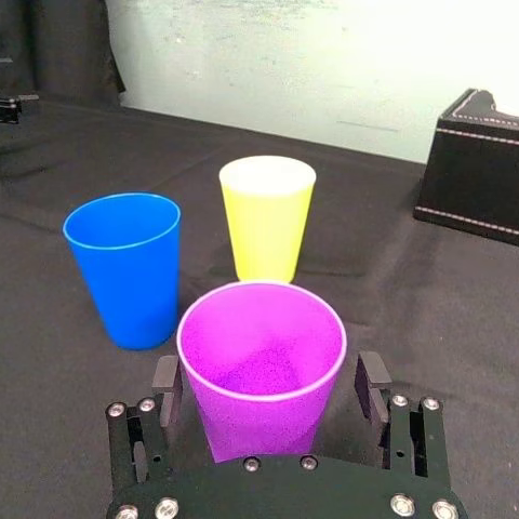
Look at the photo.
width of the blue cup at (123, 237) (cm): 5
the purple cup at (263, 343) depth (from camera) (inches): 8
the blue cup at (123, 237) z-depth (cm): 27
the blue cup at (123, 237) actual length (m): 0.09
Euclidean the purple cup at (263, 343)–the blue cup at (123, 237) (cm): 12
